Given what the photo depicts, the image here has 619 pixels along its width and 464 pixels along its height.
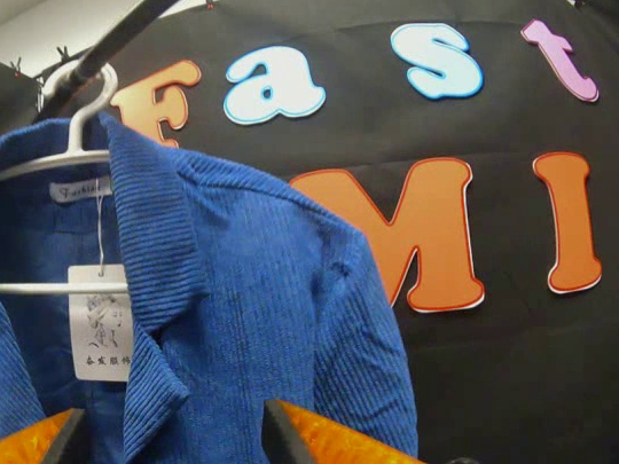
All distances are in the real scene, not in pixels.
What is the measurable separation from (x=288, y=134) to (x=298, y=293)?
0.639 m

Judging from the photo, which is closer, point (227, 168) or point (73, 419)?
point (73, 419)

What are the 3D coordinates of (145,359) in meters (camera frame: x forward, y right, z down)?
(0.178, -0.087, 0.082)

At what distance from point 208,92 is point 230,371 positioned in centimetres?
85.0

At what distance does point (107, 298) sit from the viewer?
205 mm

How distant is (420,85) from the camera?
0.746m

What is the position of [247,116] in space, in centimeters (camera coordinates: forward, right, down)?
(81.5, -12.9, -30.6)

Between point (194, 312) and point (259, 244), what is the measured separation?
60 millimetres

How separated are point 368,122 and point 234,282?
647 millimetres

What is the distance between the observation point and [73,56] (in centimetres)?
100.3

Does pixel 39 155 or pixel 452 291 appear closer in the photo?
pixel 39 155

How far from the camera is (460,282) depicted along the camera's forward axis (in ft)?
2.152

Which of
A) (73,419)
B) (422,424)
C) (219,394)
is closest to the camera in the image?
(73,419)

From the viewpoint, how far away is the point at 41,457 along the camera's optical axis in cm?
7.3

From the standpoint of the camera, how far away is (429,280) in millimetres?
670

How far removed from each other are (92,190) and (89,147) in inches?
1.47

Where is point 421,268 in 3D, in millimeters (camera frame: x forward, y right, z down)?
(677, 218, 72)

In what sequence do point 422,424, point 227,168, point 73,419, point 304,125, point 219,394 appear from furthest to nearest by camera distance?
point 304,125 > point 422,424 > point 227,168 > point 219,394 > point 73,419

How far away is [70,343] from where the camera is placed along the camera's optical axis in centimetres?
20.9

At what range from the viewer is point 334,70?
2.617 feet

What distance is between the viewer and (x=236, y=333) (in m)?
0.198

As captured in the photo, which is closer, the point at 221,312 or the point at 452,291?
the point at 221,312

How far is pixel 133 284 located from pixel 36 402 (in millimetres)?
122
